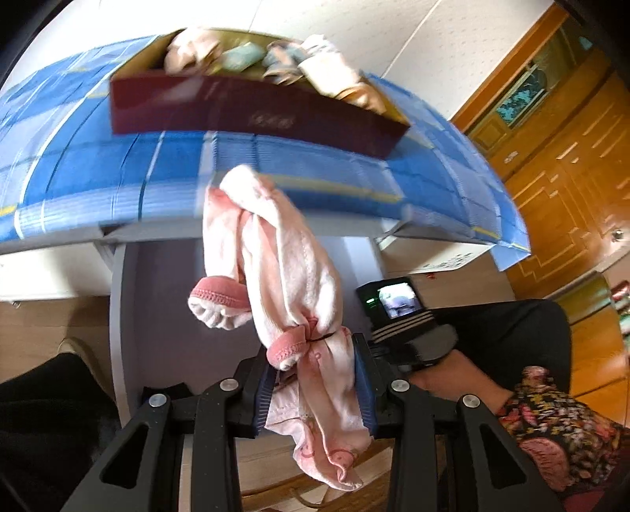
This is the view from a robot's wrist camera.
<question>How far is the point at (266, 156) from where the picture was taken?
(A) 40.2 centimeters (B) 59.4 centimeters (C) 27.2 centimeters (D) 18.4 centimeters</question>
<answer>D</answer>
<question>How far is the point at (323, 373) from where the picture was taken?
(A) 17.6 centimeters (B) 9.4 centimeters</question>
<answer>B</answer>
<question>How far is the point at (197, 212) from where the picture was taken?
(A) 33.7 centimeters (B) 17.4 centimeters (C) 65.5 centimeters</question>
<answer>B</answer>
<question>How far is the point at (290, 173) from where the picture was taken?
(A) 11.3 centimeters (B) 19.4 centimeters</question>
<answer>B</answer>
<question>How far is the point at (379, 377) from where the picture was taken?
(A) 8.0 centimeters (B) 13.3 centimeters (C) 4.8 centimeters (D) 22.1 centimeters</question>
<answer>A</answer>
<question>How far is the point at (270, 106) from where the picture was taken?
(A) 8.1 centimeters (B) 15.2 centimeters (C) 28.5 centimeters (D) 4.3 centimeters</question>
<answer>B</answer>
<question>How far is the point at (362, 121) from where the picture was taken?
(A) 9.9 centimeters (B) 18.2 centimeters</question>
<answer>B</answer>
